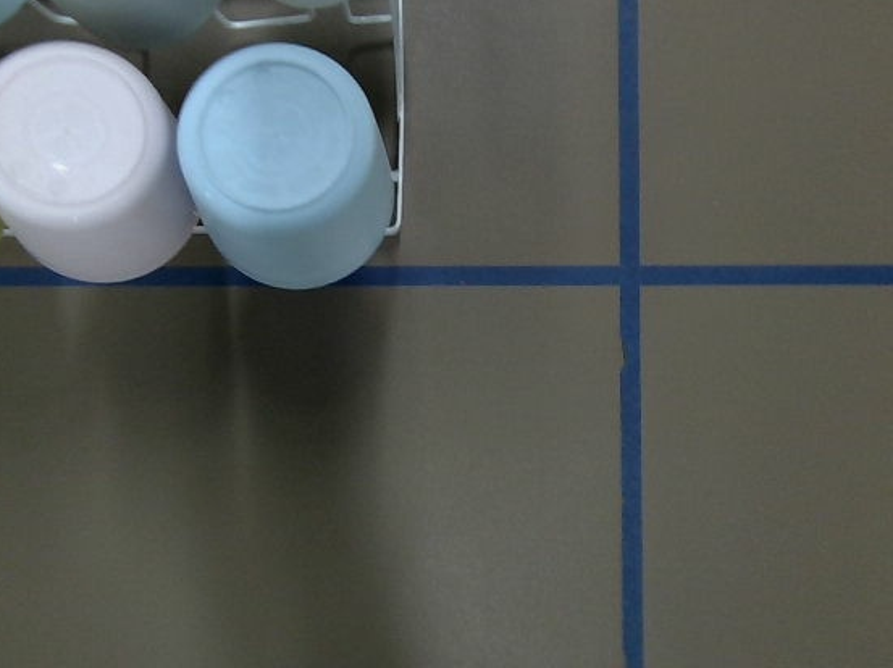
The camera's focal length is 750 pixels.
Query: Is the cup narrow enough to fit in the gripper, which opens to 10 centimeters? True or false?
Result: true
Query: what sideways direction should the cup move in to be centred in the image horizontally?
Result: right
